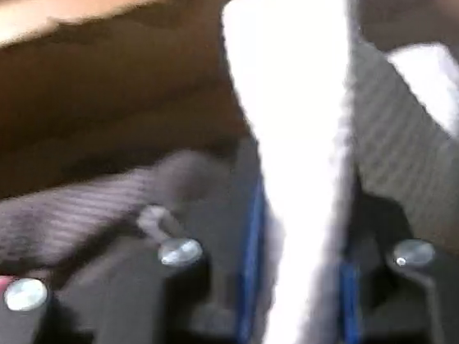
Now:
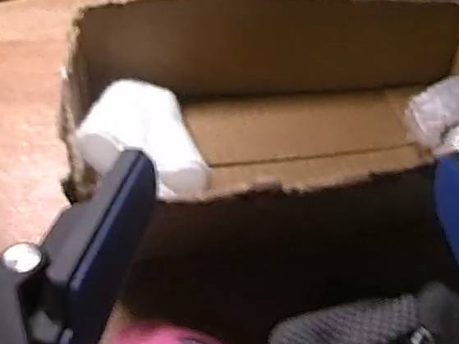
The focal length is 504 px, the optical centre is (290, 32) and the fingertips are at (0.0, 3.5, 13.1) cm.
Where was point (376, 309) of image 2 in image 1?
[98, 187]
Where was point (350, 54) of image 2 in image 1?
out of view
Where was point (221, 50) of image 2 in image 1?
out of view
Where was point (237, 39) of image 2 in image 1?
out of view
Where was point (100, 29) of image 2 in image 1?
out of view
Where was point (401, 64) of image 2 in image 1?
out of view
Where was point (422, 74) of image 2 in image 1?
out of view
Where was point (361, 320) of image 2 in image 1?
[80, 202]
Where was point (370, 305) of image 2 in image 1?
[92, 184]
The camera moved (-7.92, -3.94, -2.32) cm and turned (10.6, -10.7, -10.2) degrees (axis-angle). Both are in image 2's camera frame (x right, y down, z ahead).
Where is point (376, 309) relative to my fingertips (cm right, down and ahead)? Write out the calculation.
In image 1: (98, 187)
Lens distortion: too large to triangulate
Depth: about 17.6 cm
Right of the camera: about 3.4 cm
Down from the camera: about 11.0 cm
From the fingertips = (right, down, depth) - fingertips = (3.4, 11.0, 17.6) - (0.0, 3.5, 13.1) = (3.4, 7.5, 4.5) cm
Would the fingertips close on that exact spot? no
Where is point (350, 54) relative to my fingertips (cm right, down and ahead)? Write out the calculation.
In image 1: out of view, so can't triangulate
Depth: about 33.0 cm
Right of the camera = (x - centre x) * depth / focal length = (350 - 290) * 33.0 / 504 = 3.9 cm
Down from the camera = (y - centre y) * depth / focal length = (54 - 32) * 33.0 / 504 = 1.4 cm
From the fingertips = (right, down, depth) - fingertips = (3.9, 1.4, 33.0) - (0.0, 3.5, 13.1) = (3.9, -2.1, 19.9) cm
Would the fingertips close on that exact spot? no
